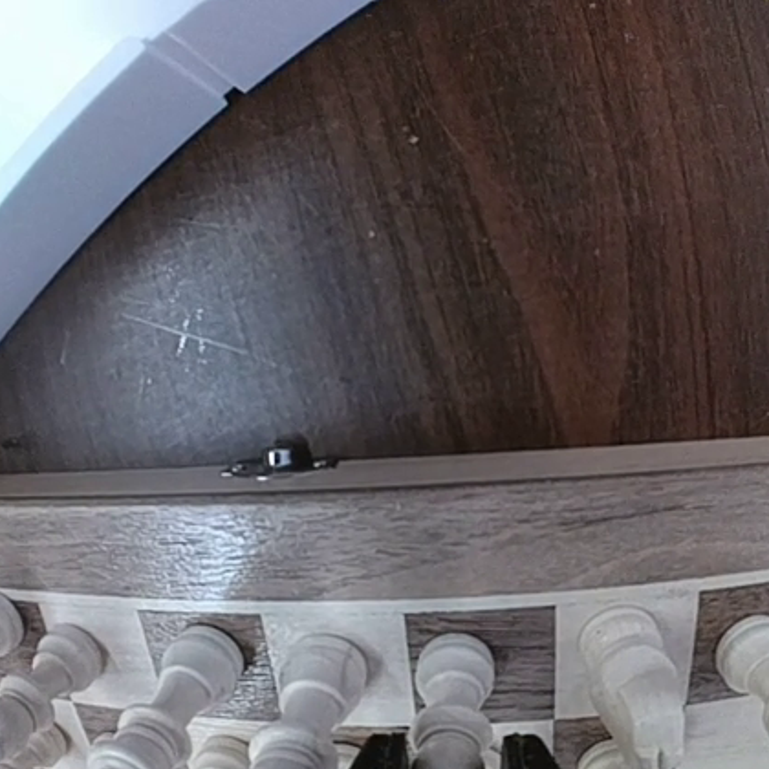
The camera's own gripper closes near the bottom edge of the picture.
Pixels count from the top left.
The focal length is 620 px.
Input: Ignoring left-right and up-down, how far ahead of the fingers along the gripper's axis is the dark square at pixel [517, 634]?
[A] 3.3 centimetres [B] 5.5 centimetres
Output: A
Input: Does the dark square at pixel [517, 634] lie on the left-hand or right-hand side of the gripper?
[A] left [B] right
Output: B
